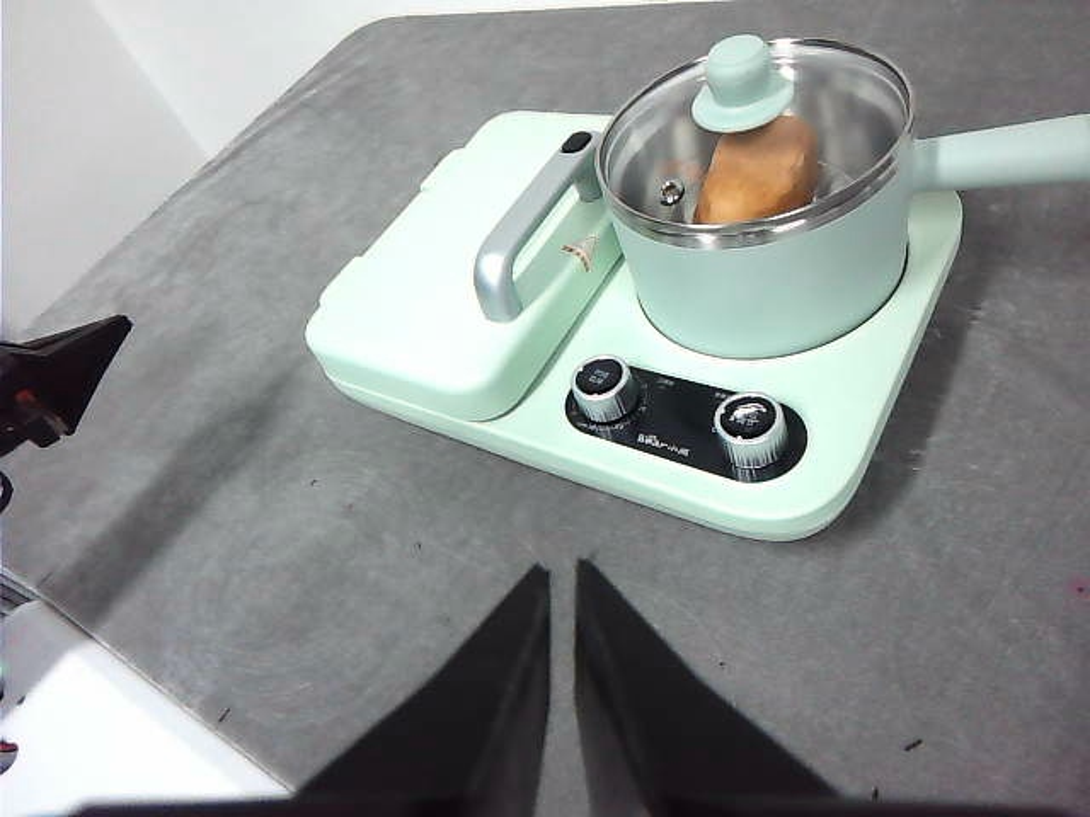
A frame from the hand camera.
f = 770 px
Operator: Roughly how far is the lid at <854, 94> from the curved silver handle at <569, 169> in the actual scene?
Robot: ~0.157 meters
